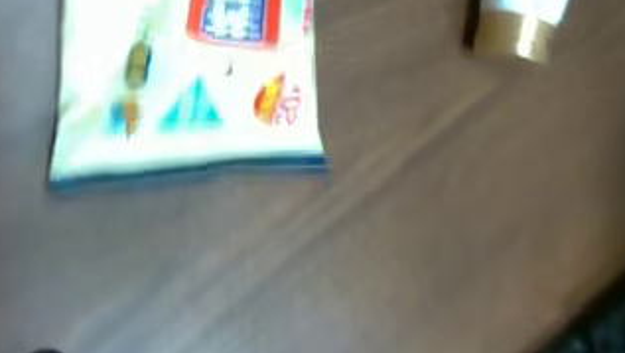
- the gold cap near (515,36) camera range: 376 millimetres
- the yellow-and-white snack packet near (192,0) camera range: 299 millimetres
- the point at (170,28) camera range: 300 millimetres
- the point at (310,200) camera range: 373 millimetres
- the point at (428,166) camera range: 407 millimetres
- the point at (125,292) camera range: 335 millimetres
